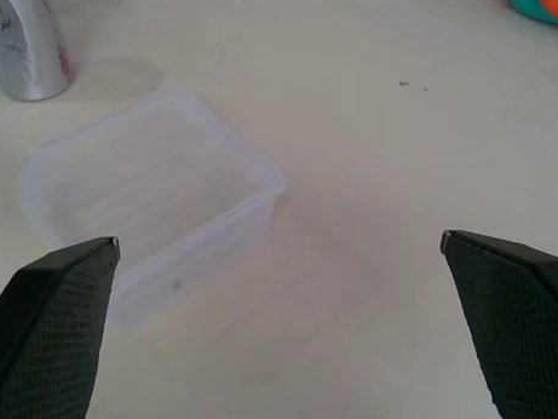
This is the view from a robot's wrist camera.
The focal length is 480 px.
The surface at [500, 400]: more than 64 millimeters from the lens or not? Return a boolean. true
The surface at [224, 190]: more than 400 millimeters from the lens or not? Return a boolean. false
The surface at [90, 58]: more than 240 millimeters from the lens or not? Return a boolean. true
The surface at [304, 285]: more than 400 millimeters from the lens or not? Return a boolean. false
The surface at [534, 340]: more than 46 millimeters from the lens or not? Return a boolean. true
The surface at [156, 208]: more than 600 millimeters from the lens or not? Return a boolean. false
